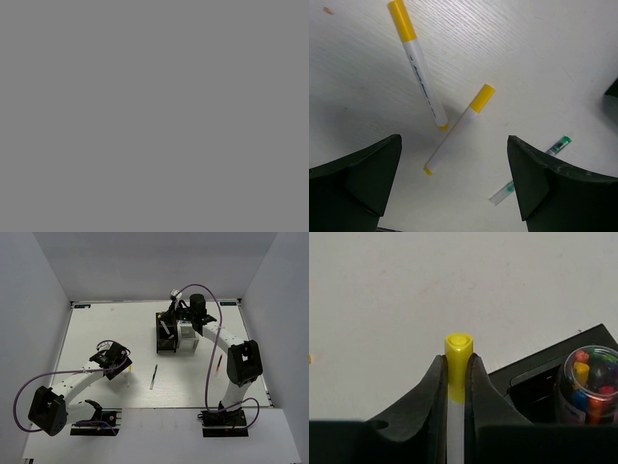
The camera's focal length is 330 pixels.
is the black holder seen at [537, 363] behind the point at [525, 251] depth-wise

No

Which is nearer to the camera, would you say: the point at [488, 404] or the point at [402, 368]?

The point at [488, 404] is in front.

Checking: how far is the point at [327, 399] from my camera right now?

Maybe 375 mm.

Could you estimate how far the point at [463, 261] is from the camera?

Looks like 430 mm.

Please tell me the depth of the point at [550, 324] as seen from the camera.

About 381 mm.

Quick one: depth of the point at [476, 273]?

420 mm, roughly.

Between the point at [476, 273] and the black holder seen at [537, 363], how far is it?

I get 220 mm.

